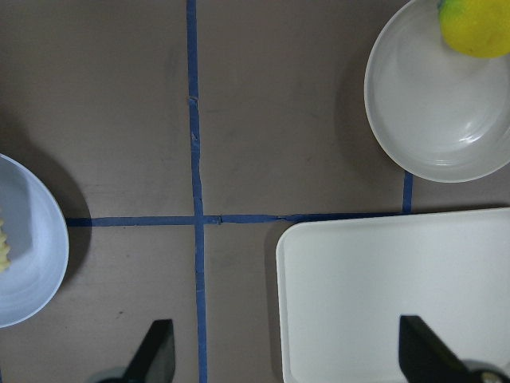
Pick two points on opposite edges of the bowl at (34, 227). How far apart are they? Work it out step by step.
True size ≈ 15.3 cm
Opposite edges: (34, 175), (34, 314)
Apparent size = 314 - 175 = 139 px
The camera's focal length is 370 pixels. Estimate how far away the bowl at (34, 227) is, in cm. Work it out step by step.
Depth = focal length * true size / apparent size = 370 * 15.3 / 139 = 40.7 cm
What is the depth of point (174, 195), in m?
0.413
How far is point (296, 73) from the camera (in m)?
0.397
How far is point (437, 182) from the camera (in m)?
0.423
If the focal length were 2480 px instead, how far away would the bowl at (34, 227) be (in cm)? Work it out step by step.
Depth = focal length * true size / apparent size = 2480 * 15.3 / 139 = 273.0 cm
